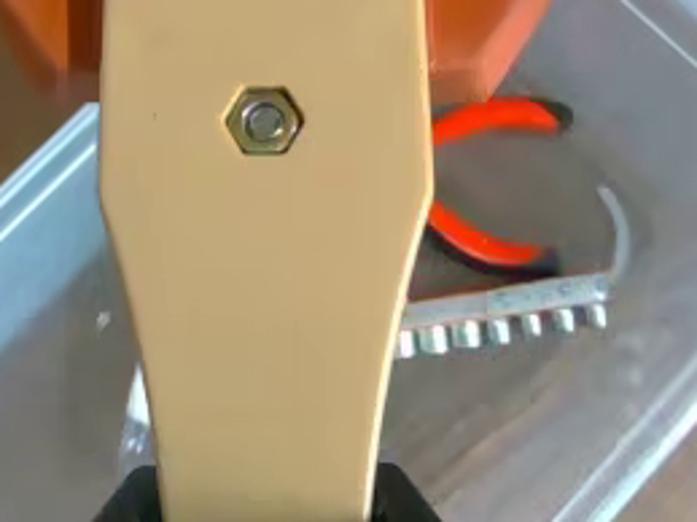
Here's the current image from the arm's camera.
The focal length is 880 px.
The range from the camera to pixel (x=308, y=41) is 8.2 cm.
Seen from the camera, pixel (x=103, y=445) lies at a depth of 33.6 cm.
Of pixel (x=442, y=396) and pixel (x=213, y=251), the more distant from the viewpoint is pixel (x=442, y=396).
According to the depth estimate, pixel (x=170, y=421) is 7.9 cm from the camera.
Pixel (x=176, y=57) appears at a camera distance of 8.0 cm.
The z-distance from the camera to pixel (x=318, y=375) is 8.1 cm.
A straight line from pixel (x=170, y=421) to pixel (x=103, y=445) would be 27.4 cm long.
